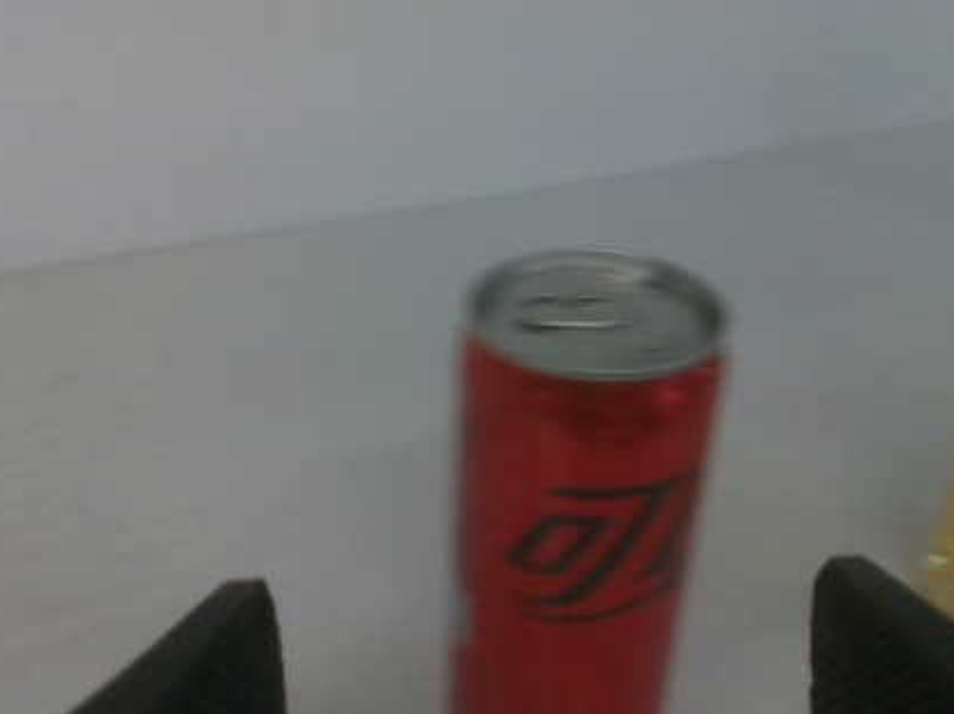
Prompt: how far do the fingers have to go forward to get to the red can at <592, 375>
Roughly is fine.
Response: Approx. 8 cm

